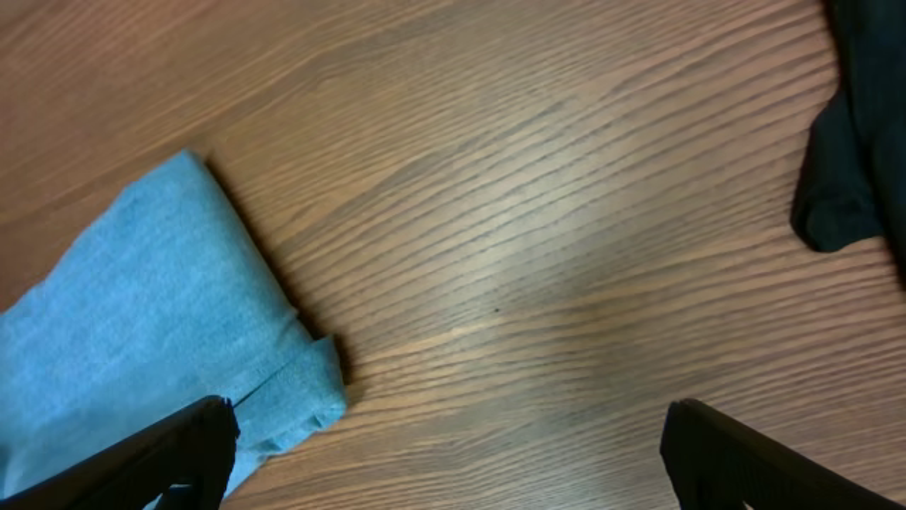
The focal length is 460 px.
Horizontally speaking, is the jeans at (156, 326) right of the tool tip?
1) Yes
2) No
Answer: 2
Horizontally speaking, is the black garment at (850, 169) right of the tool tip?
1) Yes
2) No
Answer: 1
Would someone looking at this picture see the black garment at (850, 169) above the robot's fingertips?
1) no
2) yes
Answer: 2
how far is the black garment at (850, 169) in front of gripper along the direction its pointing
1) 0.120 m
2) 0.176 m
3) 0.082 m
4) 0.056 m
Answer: 2
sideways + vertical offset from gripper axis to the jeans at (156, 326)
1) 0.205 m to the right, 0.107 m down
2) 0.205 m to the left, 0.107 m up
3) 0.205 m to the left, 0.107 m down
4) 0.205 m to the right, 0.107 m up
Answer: 3
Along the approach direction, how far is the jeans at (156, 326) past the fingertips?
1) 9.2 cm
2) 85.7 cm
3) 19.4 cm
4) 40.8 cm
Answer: 3
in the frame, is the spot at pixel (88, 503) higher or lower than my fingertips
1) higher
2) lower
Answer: 2
